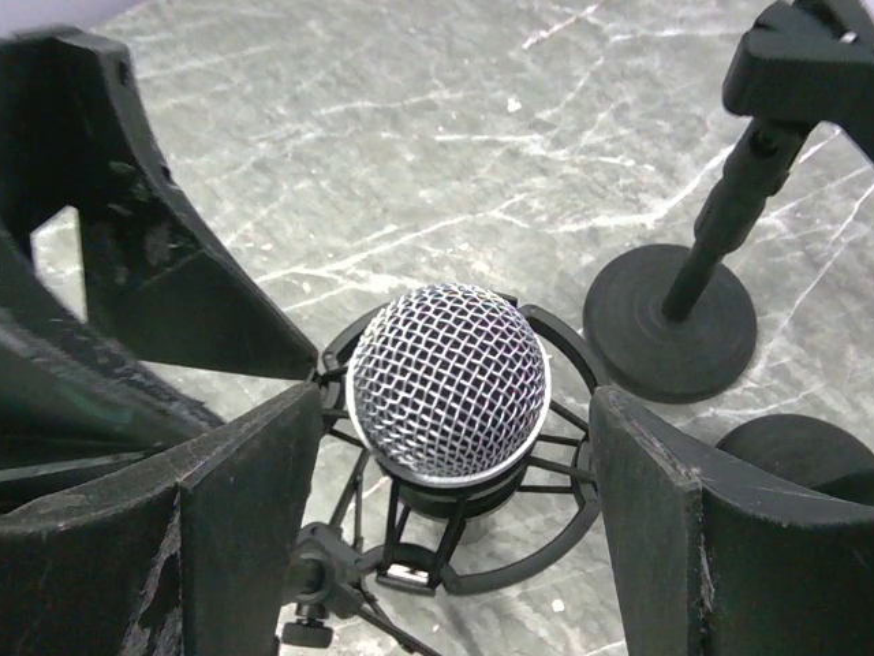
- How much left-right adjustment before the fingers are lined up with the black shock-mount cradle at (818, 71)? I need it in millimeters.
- 113 millimeters right.
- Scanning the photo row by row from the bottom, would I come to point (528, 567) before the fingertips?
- Yes.
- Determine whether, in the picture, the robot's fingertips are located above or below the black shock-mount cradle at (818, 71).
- Below.
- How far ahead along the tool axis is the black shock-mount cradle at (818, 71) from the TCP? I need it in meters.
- Approximately 0.099 meters.
